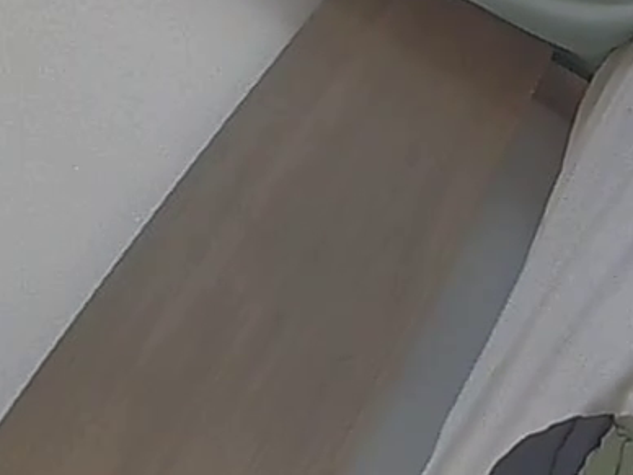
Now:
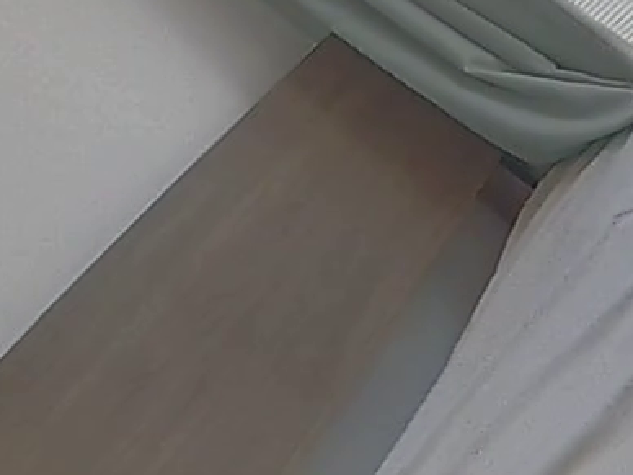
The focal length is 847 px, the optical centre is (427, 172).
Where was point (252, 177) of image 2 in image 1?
[305, 101]
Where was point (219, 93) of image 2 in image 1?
[262, 24]
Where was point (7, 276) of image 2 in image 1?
[75, 231]
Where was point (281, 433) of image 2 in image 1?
[367, 351]
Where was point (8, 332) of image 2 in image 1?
[84, 285]
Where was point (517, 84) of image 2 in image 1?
out of view
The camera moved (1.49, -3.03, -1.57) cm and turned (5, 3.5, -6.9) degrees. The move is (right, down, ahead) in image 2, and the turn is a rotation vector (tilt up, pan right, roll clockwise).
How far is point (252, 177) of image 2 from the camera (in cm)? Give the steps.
Same point in image 1: (305, 101)
Lens distortion: small
With the camera's turn undone = (305, 101) rotated by (-5, -3.5, 6.9) degrees = (257, 157)
Parallax in y = 157 - 177 = -20 px
Pixels from centre = 157 - 172 = -15 px
Depth = (focal length * move down - pixels from centre * move ahead) / parallax = (847 * (-3.03) - (-15) * (-1.57)) / (-20) = (-2566.41 - 23.55) / (-20) = -2589.96 / (-20) = 129.5 cm
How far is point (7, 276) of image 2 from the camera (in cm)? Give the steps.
Same point in image 1: (75, 231)
Lens distortion: too large to triangulate
Depth by eye ~ 111.4 cm
